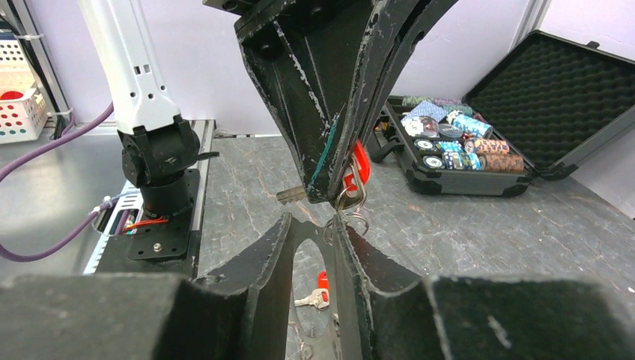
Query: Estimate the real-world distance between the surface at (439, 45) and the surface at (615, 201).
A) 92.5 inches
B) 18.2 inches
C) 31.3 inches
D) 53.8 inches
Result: B
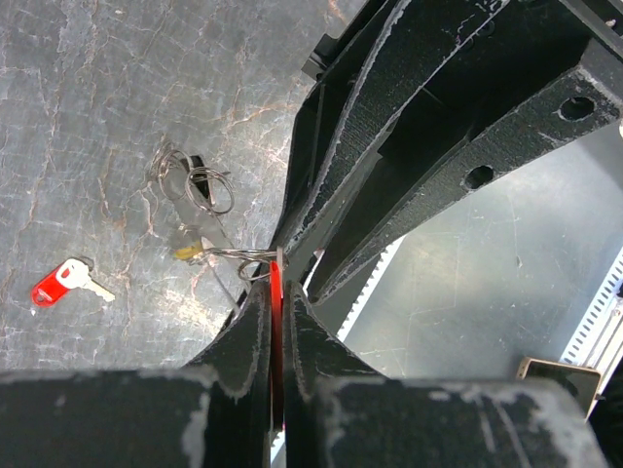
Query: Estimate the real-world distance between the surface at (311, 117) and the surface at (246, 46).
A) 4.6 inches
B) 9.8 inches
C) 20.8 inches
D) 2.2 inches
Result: B
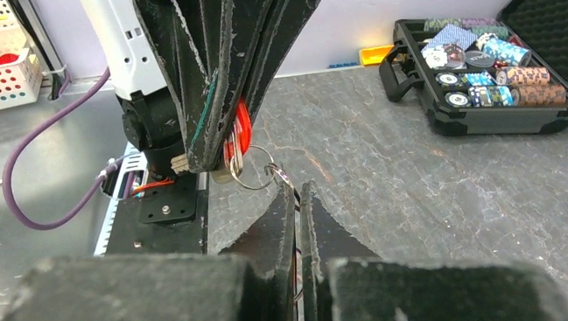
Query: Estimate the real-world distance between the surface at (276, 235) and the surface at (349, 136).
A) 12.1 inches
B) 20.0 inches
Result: B
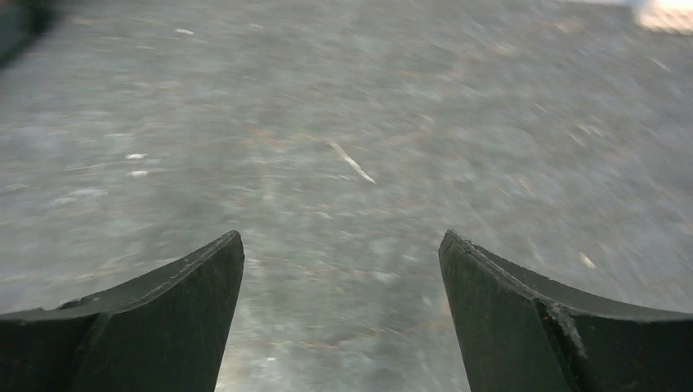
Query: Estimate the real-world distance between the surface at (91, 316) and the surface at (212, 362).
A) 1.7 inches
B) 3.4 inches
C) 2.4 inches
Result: C
